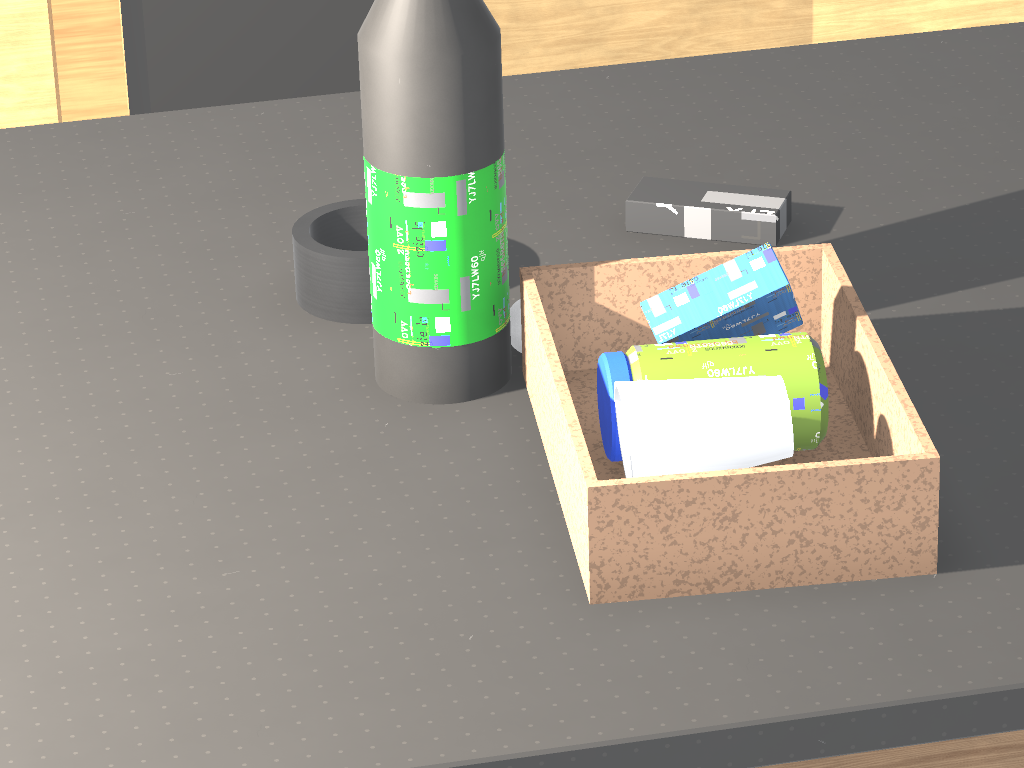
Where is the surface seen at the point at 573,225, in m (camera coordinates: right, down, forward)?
(0.043, -0.111, 2.457)

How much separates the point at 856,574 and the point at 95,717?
17.29 inches

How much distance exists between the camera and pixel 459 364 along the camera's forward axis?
2.202 m

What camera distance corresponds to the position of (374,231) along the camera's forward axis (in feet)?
7.166

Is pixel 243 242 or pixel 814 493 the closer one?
pixel 814 493

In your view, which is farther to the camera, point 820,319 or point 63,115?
point 63,115

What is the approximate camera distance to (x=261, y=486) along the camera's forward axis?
2.120 meters

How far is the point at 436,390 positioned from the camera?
2208 mm

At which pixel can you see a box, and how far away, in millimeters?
[727, 302], 2113 millimeters

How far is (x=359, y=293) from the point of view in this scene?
7.587 feet

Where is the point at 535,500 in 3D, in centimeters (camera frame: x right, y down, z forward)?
(1.4, 7.0, 209.4)

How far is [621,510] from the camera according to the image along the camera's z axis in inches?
77.03

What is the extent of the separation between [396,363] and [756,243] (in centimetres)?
32.8

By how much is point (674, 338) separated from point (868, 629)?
10.01 inches

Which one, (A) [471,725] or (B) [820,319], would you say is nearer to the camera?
(A) [471,725]

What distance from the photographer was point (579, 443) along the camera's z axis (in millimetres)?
1995

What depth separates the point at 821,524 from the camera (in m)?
1.976

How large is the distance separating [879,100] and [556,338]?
521 millimetres
